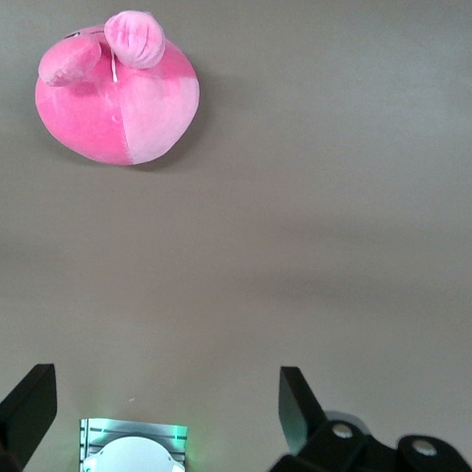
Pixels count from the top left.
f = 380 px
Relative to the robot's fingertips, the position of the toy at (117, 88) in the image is higher.
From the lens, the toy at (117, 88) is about 0.375 metres away.
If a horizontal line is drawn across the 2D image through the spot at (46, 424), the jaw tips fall above it.
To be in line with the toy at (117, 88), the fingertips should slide 0.066 metres left.
